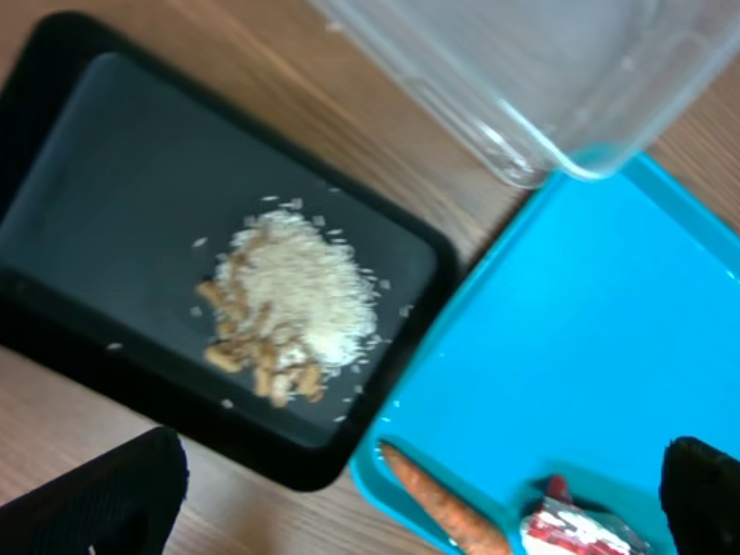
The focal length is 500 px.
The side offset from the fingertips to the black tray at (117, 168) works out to nineteen centimetres left.
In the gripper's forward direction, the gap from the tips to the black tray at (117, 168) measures twenty-four centimetres.
